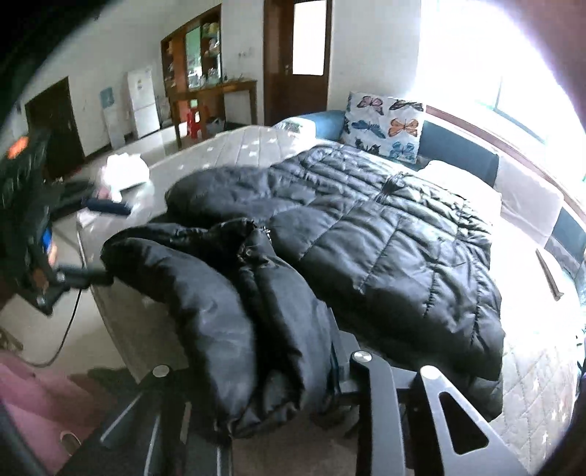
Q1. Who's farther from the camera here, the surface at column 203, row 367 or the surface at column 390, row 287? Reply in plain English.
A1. I think the surface at column 390, row 287.

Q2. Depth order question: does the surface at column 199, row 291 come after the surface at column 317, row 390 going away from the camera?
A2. yes

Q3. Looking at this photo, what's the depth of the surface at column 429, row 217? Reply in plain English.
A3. It's about 28.4 cm away.

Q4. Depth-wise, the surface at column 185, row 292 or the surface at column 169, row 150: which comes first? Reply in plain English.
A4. The nearer one is the surface at column 185, row 292.

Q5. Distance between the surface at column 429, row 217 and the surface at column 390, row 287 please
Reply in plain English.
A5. About 17.7 cm, straight-line.

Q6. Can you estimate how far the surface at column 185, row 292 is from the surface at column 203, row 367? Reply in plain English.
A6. Around 3.5 cm.

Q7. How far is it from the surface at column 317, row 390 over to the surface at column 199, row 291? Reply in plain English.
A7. Around 6.0 cm, point to point.

